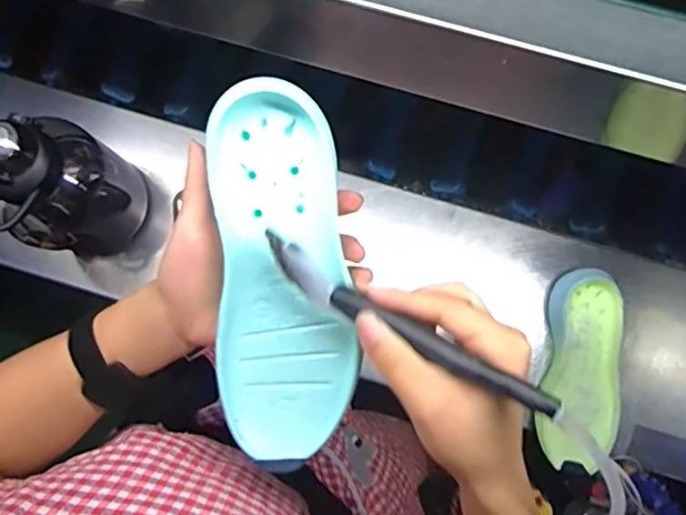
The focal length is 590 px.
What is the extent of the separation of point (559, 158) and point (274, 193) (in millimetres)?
654

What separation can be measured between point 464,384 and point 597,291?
486 millimetres

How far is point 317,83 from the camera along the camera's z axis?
2.819 feet

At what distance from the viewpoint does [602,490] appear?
0.76 meters

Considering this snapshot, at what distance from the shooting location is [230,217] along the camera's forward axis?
34.4 centimetres

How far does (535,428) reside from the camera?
0.70 meters

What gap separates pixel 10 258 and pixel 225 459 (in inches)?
21.52

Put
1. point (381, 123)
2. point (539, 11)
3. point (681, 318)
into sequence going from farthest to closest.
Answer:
point (381, 123), point (681, 318), point (539, 11)

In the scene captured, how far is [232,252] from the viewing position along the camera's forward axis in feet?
1.13

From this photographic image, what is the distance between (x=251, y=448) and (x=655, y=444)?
0.57 m

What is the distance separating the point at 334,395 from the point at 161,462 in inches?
4.50

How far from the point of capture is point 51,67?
84.8 centimetres

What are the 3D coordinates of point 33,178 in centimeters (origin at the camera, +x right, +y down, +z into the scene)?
(-29.6, -7.5, 56.3)

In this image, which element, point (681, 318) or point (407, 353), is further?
point (681, 318)

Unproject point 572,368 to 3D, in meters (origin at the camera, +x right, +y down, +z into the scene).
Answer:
(0.268, 0.129, 0.688)

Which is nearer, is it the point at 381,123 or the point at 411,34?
the point at 411,34

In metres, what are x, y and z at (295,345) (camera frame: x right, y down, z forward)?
(-0.030, 0.054, 0.366)

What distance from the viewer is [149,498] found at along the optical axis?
0.33 meters

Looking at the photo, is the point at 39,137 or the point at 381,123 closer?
the point at 39,137

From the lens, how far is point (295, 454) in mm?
353

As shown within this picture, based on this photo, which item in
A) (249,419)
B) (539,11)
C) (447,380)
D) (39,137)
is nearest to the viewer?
(447,380)

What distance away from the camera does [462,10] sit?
0.32 metres

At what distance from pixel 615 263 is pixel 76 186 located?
25.04 inches
